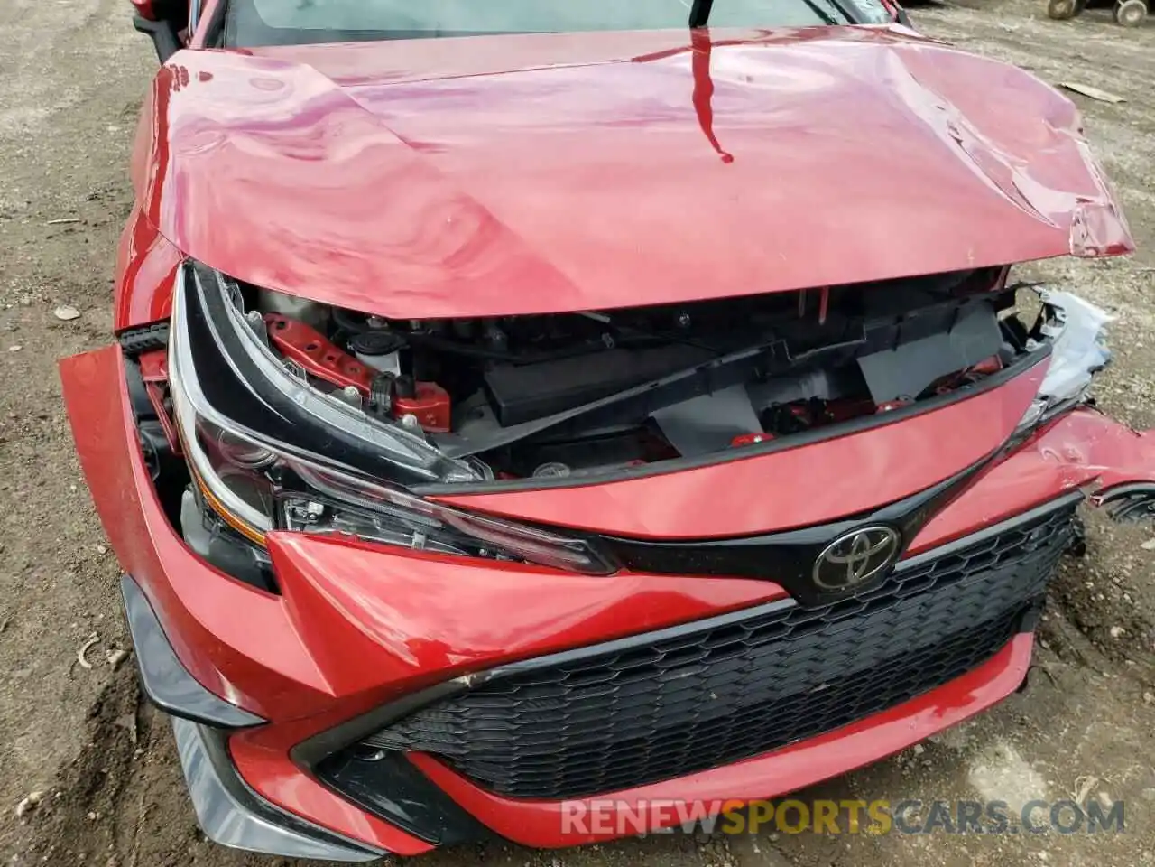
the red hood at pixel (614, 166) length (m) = 1.35
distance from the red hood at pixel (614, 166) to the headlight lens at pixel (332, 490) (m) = 0.59
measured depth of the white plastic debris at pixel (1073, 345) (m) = 2.00
